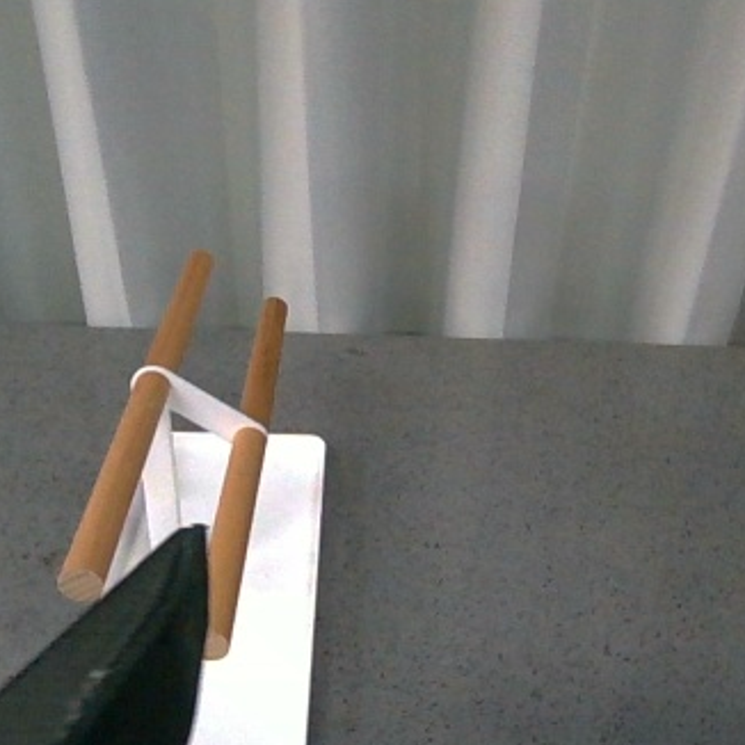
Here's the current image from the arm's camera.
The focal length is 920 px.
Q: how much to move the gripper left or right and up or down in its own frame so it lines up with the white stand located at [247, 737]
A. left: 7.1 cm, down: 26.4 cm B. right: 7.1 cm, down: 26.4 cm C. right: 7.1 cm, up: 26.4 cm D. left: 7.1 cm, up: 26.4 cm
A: A
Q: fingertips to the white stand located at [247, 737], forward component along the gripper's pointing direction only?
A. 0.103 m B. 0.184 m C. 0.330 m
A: B
